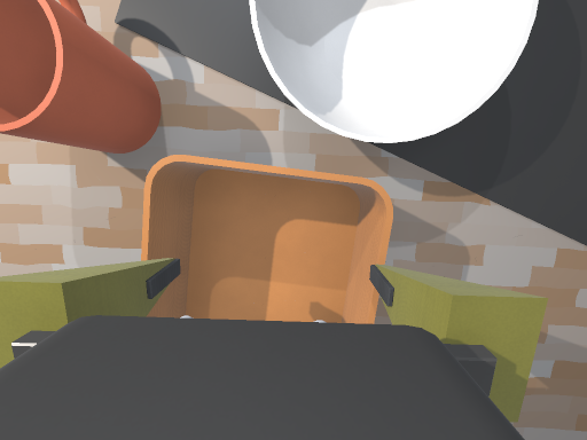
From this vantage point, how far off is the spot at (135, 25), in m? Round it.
0.18 m
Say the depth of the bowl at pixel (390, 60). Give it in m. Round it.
0.18 m
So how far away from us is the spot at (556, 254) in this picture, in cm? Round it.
20 cm
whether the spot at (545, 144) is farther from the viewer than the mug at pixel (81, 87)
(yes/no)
yes
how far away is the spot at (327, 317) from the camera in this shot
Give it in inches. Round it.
8 in
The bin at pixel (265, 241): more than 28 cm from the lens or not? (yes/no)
no
